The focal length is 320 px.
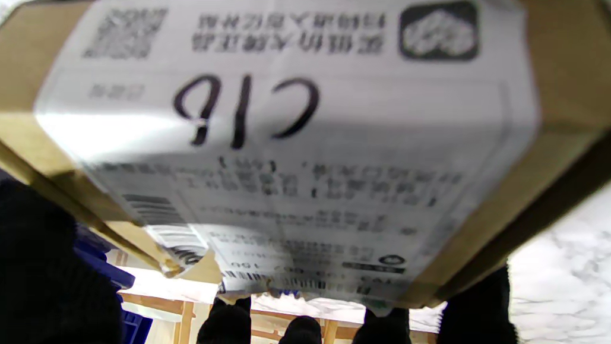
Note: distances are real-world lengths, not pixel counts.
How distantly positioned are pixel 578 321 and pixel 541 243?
168mm

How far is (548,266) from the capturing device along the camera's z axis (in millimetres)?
162

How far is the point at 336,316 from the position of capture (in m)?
0.365

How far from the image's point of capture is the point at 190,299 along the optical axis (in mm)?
399

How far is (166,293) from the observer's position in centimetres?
38.8

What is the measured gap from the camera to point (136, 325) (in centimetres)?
23.1

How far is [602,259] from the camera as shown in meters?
0.147

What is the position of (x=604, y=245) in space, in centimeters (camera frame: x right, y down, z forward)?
(12.1, 3.0, 13.6)

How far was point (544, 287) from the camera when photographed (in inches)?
7.49

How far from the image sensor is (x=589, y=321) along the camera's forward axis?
0.788 feet

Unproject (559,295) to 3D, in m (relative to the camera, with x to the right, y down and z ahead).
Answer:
(0.152, 0.074, 0.198)

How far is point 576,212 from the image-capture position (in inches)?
4.62

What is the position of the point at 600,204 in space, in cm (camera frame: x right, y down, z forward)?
(9.6, 1.1, 11.1)
